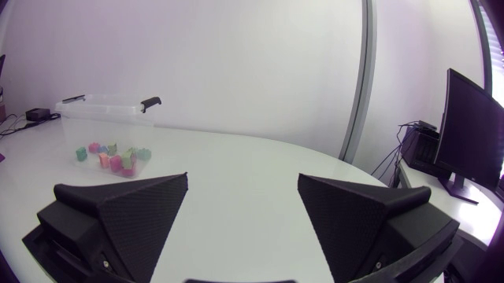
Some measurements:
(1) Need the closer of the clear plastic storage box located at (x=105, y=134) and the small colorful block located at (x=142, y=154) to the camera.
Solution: The clear plastic storage box.
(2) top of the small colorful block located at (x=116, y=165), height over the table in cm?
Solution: About 5.4 centimetres.
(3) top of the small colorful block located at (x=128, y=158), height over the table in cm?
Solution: About 7.1 centimetres.
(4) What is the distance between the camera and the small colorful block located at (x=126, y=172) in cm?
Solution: About 35.1 centimetres.
